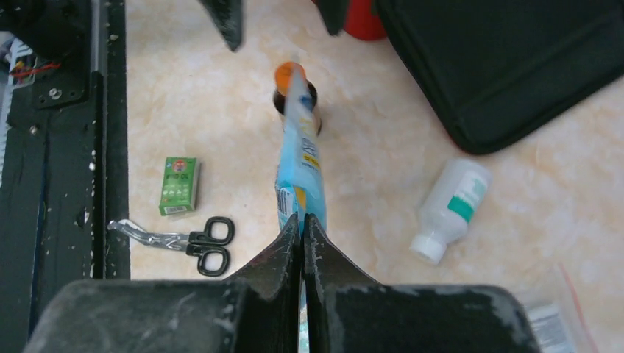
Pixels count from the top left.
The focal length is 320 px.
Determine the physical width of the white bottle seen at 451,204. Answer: 42 mm.
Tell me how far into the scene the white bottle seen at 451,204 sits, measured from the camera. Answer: 286 mm.
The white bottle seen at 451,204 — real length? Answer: 101 mm.
